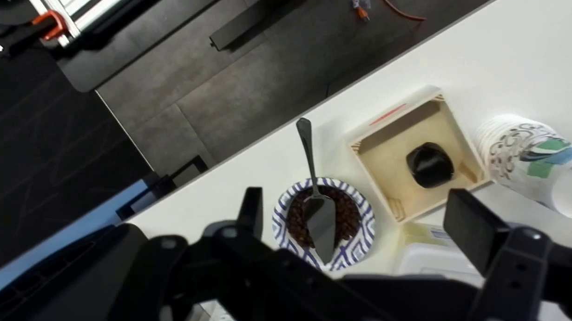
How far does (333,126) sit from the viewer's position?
0.486 metres

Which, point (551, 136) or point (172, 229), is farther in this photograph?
point (172, 229)

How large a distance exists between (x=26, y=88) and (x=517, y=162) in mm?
1855

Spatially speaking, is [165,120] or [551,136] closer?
[551,136]

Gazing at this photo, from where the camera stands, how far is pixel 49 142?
63.16 inches

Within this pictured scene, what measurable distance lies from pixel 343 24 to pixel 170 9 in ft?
2.933

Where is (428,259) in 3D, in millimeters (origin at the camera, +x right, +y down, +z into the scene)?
(164, 115, 392)

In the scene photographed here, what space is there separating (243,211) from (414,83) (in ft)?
1.291

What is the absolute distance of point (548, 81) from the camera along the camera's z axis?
1.422 ft

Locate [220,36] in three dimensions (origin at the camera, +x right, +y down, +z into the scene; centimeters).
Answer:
(-24.0, -45.9, 126.1)

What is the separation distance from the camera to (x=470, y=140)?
410 millimetres

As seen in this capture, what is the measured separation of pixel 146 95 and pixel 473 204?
59.72 inches

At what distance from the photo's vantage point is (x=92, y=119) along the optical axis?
5.033ft

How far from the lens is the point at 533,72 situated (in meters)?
0.433

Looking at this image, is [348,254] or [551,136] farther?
[348,254]

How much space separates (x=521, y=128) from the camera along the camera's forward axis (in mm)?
397

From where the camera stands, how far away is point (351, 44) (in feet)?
4.125

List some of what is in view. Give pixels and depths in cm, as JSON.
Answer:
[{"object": "cake slicer", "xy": [321, 222], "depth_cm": 49.2}, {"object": "bowl", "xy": [366, 220], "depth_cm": 48.9}]
